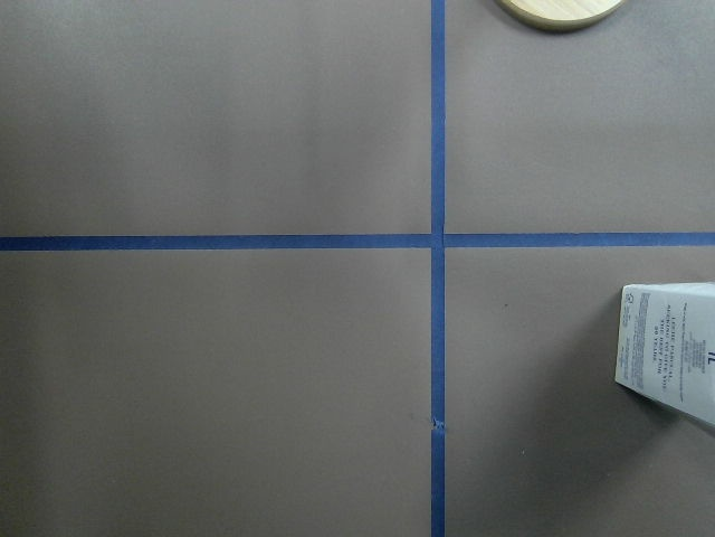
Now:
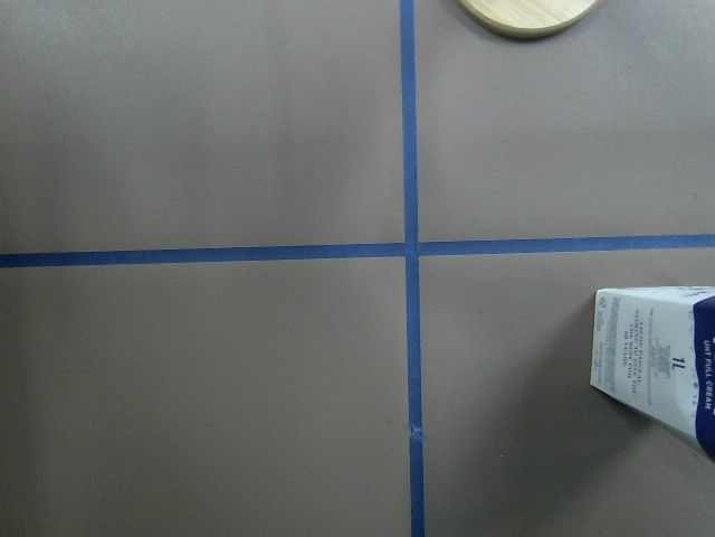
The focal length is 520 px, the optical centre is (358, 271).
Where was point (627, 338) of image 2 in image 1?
[657, 333]
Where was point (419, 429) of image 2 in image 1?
[441, 422]
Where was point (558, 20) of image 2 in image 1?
[590, 13]
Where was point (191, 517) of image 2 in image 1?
[207, 509]
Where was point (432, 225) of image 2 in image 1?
[459, 217]
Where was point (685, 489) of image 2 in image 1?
[707, 489]
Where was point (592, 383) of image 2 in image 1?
[617, 379]
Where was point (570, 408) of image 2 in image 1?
[594, 405]
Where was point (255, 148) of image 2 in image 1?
[281, 135]
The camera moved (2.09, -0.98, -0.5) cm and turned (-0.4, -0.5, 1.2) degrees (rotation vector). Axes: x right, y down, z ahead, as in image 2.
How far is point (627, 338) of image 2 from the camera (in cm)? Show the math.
In image 1: (657, 333)
Lens distortion: small
Corrected for the turn = (657, 333) rotated by (0.4, 0.5, -1.2) degrees = (664, 323)
Parallax in x = 664 − 627 = 37 px
Pixels from centre = 664 − 358 = 306 px
Depth = (focal length × move right − pixels from centre × move ahead) ÷ parallax = (520 × 2.09 − 306 × (-0.5)) ÷ 37 = (1086.8 − (-153)) ÷ 37 = 1239.8 ÷ 37 = 33.5 cm
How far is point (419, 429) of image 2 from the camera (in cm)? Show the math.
In image 1: (441, 422)
Lens distortion: small
Corrected for the turn = (441, 422) rotated by (0.4, 0.5, -1.2) degrees = (449, 416)
Parallax in x = 449 − 419 = 30 px
Pixels from centre = 449 − 358 = 91 px
Depth = (focal length × move right − pixels from centre × move ahead) ÷ parallax = (520 × 2.09 − 91 × (-0.5)) ÷ 30 = (1086.8 − (-45.5)) ÷ 30 = 1132.3 ÷ 30 = 37.7 cm
